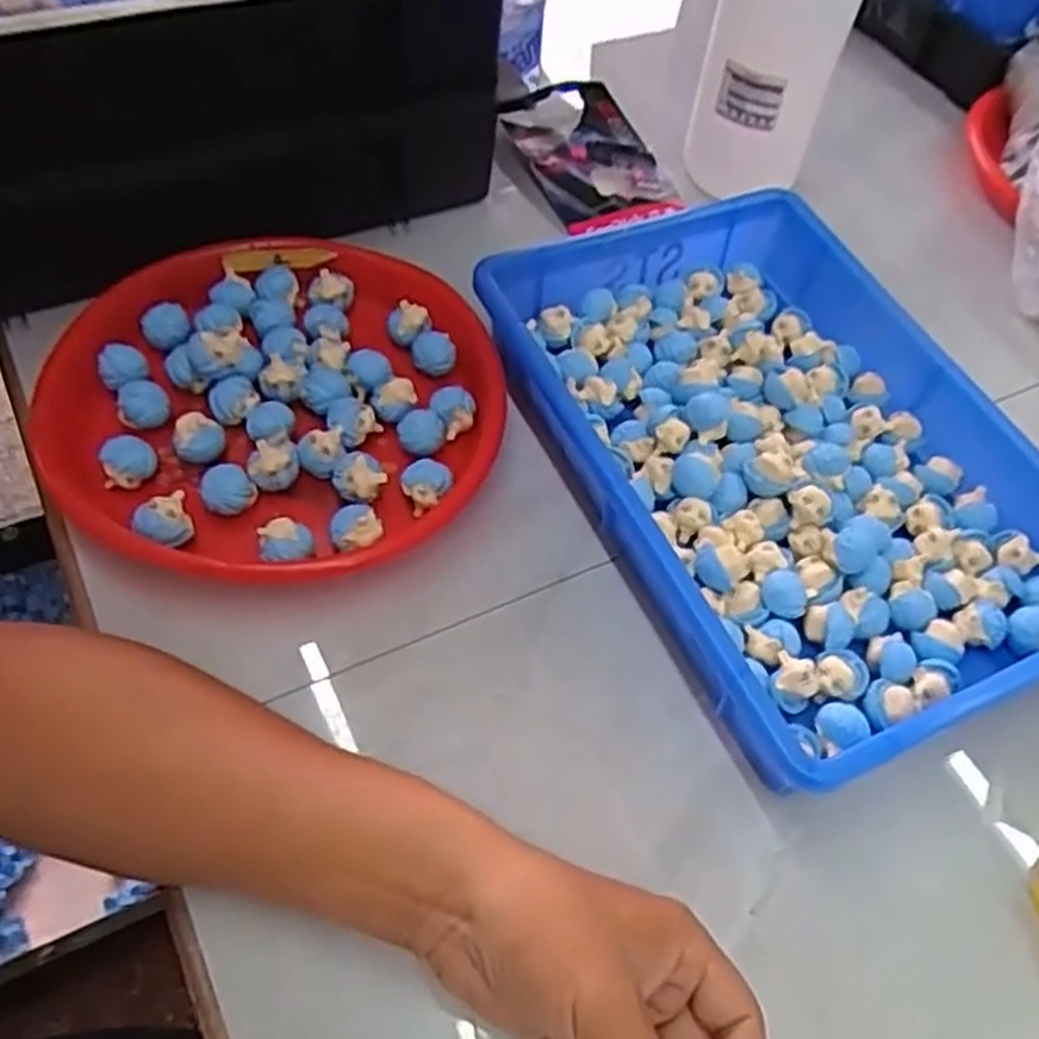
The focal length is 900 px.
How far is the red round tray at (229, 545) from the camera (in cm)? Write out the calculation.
Endpoints: (27, 407), (505, 407)
Actual span ≈ 28.3 cm
Apparent span = 505 - 27 = 478 px
Depth = focal length · actual span / apparent span = 900 · 28.3 / 478 = 53.3 cm
